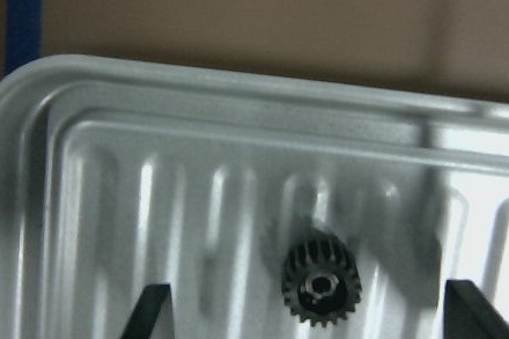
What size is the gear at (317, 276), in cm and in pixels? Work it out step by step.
True span ~ 2.4 cm
Edges: (306, 237), (331, 322)
Span in pixels = sqrt((331 - 306)**2 + (322 - 237)**2) = 89 px
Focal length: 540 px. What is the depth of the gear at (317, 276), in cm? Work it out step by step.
Distance = focal length * true span / span in pixels = 540 * 2.4 / 89 = 14.6 cm
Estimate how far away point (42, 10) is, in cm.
15.0
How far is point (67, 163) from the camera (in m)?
0.15
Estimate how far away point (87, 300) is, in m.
0.16
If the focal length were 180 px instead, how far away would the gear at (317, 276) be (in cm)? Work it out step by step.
Distance = focal length * true span / span in pixels = 180 * 2.4 / 89 = 4.9 cm
